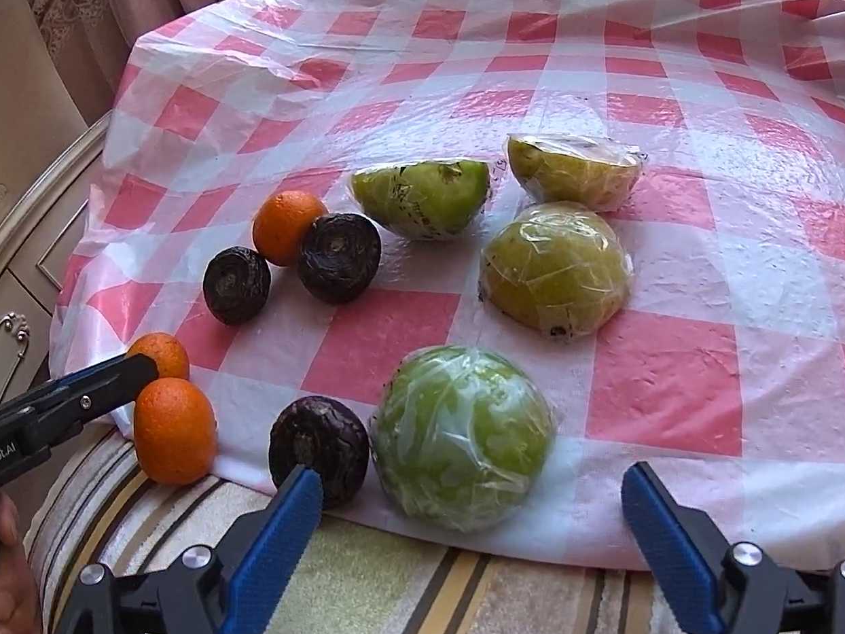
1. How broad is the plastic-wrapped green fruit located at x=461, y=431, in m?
Around 0.050 meters.
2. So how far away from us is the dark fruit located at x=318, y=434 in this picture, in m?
Around 0.121 meters.
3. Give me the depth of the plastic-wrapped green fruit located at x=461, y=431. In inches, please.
Around 4.2 inches.
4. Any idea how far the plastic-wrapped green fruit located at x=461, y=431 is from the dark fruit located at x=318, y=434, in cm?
Around 4.7 centimeters.
